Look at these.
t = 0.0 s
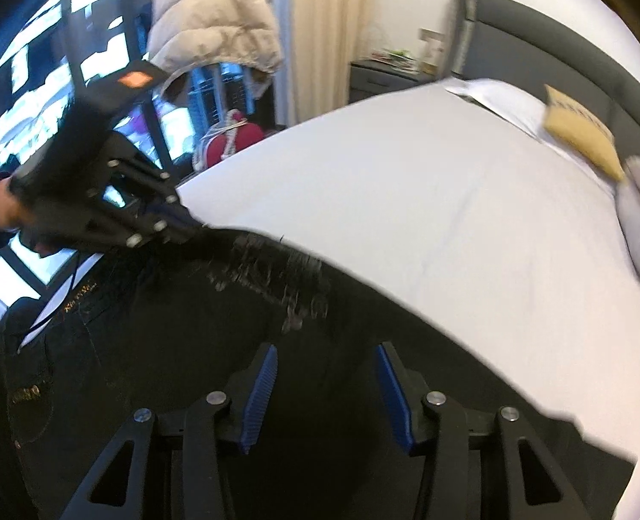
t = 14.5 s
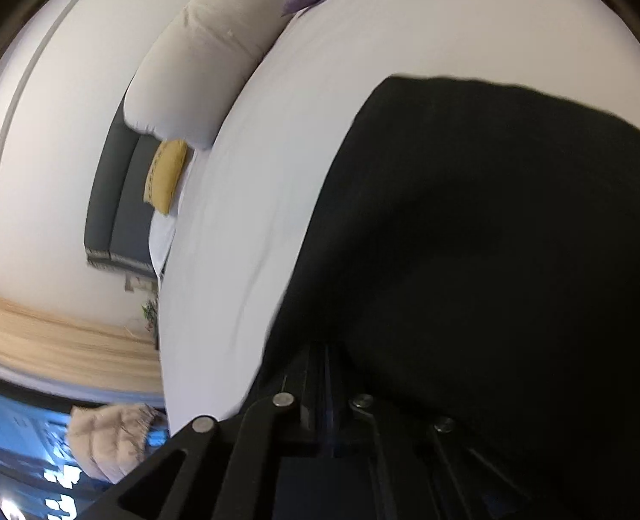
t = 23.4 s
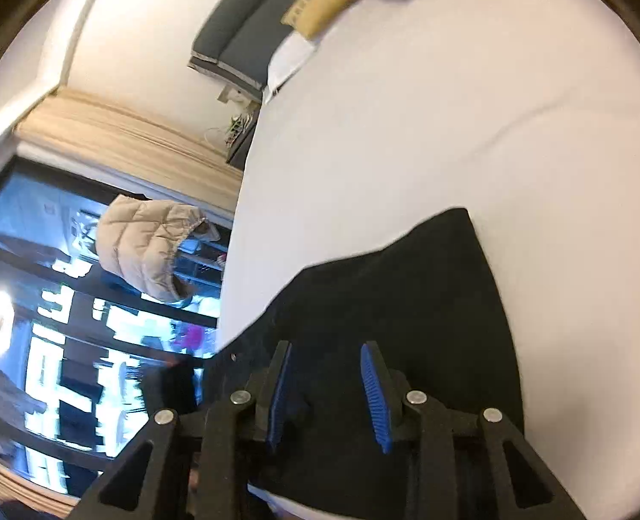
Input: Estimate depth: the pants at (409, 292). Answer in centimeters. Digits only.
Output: 19.0
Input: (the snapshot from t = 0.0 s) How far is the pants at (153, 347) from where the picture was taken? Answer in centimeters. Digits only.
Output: 17.8
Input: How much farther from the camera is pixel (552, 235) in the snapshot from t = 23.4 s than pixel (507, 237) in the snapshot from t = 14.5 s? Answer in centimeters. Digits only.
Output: 3.8
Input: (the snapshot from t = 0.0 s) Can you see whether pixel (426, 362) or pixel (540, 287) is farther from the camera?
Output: pixel (540, 287)
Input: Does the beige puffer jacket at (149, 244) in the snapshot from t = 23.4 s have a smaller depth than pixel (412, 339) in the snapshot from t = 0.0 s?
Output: No
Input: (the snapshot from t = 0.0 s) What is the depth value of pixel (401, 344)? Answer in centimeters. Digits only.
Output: 19.0
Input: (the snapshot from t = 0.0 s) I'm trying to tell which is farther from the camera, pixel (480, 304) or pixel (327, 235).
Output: pixel (327, 235)
